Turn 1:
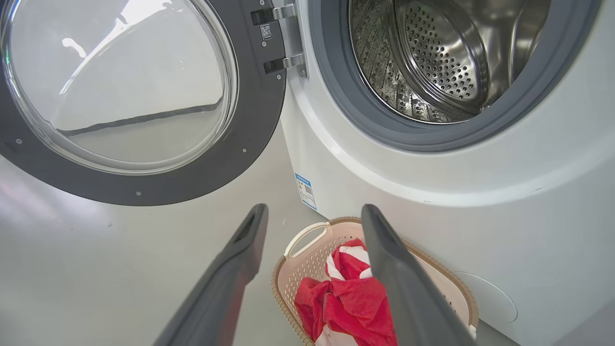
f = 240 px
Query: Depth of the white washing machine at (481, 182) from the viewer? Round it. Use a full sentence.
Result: The camera is 0.31 m from the white washing machine at (481, 182).
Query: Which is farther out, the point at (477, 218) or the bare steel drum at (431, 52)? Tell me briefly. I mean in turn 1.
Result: The bare steel drum at (431, 52), by depth.
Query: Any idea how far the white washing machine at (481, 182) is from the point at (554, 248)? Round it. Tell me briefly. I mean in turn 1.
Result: Approximately 0.11 m.
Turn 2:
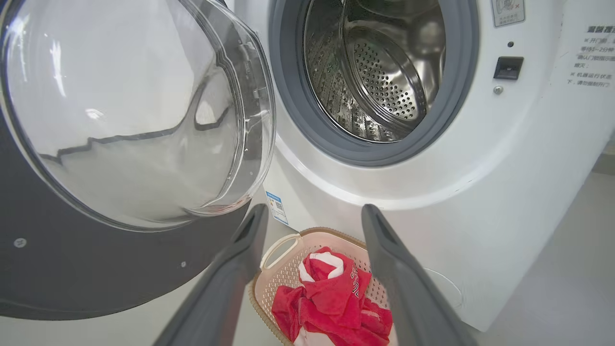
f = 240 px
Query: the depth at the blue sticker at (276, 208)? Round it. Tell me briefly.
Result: Maybe 0.74 m.
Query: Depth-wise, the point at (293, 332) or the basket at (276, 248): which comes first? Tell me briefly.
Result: The closer one is the point at (293, 332).
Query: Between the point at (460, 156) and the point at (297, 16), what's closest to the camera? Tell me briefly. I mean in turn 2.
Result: That would be the point at (460, 156).
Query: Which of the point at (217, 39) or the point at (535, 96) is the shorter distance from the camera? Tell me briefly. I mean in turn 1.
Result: It looks like the point at (535, 96) is nearer.
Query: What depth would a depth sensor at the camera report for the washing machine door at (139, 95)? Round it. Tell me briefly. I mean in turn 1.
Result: 0.36 m from the camera.
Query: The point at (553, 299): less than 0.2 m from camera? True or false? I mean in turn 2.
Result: False
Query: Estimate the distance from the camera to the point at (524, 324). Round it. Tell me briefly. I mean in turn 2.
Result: The point at (524, 324) sits about 0.46 m away.
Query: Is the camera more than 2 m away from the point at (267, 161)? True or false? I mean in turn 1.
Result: False
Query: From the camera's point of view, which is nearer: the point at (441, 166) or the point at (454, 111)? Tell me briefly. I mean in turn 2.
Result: The point at (454, 111) is closer.
